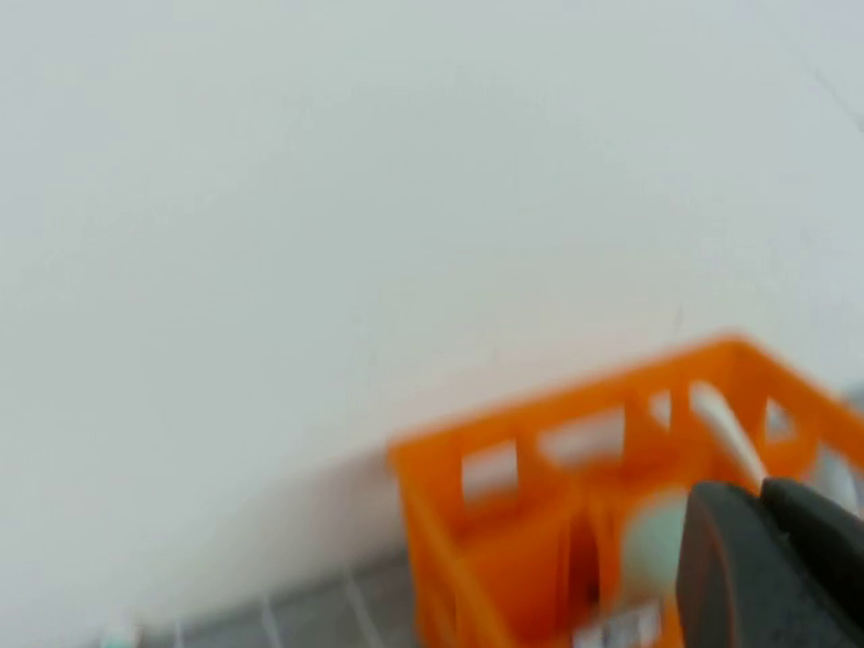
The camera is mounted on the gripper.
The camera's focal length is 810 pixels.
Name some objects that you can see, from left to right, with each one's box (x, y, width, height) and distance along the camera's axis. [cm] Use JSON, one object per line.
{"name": "orange plastic basket", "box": [390, 338, 474, 310], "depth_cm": 46.2}
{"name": "pale green plastic object", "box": [620, 490, 67, 115], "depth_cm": 37.7}

